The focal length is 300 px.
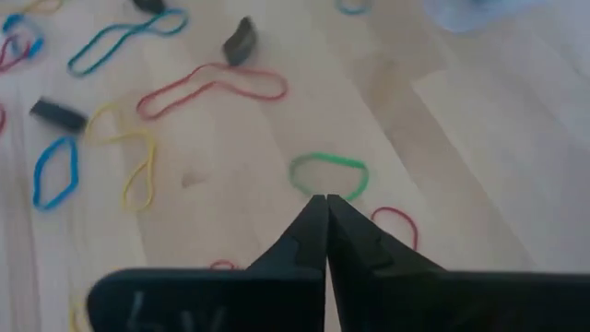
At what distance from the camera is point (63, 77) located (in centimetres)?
32.9

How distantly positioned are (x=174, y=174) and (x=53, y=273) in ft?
0.417

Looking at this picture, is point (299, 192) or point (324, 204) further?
point (299, 192)

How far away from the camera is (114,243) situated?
0.255 meters

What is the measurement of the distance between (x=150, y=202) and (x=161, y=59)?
6.35 inches

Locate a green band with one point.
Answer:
[329,173]

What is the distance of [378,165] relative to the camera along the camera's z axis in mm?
261

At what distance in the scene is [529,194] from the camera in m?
0.241

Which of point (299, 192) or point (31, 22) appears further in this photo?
point (31, 22)

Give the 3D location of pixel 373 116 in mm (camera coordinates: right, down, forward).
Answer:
(76, -43, 278)

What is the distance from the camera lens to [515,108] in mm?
269

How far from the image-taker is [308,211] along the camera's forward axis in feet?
0.304

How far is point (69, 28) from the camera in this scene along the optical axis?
35.6 centimetres

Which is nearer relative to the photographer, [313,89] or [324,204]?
[324,204]

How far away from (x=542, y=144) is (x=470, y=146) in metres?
0.060

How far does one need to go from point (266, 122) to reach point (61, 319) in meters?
0.234

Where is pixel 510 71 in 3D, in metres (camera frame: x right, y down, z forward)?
(0.209, -0.088, 0.284)

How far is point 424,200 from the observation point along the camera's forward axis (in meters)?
0.246
